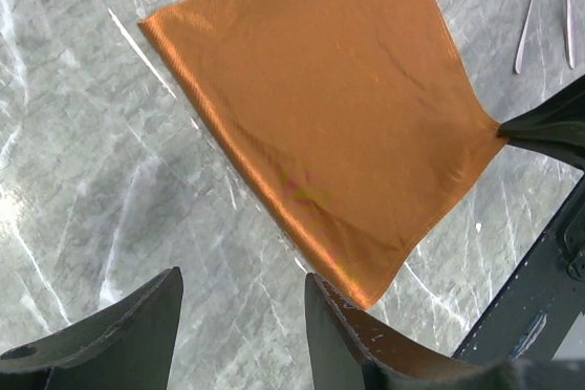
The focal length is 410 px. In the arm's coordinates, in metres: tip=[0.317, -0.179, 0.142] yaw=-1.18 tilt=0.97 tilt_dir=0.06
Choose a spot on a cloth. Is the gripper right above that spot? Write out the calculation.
Cloth: at (328, 84)
Spot straight below the gripper: (165, 262)
Offset right in the image ≈ 0.122 m
Offset up in the image ≈ 0.135 m
Image right, in the arm's axes = (cos(yaw), sin(yaw)) = (cos(-1.18), sin(-1.18)) = (0.381, -0.925)
Image up, in the arm's axes = (-sin(yaw), cos(yaw)) = (0.925, 0.381)
Move = offset right × image right + offset up × image up = 0.122 × (0.381, -0.925) + 0.135 × (0.925, 0.381) = (0.171, -0.061) m
New position = tip + move = (0.317, -0.179) + (0.171, -0.061) = (0.488, -0.240) m
Length of the move = √(0.171² + (-0.061)²) = 0.182 m
Lined up (within 0.02 m)? 0.182 ≥ 0.02, so no
